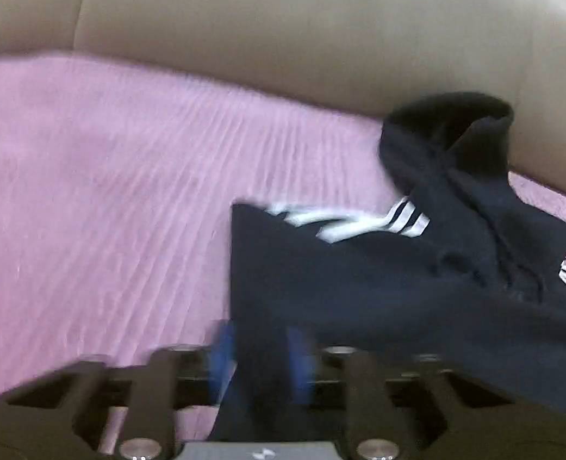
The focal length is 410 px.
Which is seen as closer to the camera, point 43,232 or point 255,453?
point 255,453

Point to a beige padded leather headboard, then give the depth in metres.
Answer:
[291, 10], 0.481 metres

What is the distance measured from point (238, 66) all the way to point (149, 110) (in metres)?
0.161

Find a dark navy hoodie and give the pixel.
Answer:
[372, 282]

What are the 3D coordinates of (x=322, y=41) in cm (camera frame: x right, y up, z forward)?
(5.3, 24.8, 49.9)

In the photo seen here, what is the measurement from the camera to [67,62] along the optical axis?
51.0 centimetres

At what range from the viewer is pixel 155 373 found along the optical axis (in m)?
0.085

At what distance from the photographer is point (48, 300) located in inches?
7.98

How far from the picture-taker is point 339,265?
0.840 ft

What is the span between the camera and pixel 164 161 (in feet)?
1.152

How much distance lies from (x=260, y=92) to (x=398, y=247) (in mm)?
342

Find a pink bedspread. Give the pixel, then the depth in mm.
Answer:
(18, 201), 256 mm

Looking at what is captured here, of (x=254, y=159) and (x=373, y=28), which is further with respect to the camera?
(x=373, y=28)

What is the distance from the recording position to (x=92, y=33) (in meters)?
0.514

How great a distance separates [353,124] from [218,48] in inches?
8.29

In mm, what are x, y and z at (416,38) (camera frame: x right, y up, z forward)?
(180, 255, 485)

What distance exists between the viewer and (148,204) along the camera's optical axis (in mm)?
297

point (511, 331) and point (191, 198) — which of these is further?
point (191, 198)

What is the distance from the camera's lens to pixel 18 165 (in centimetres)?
29.3

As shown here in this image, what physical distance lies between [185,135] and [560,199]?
569mm
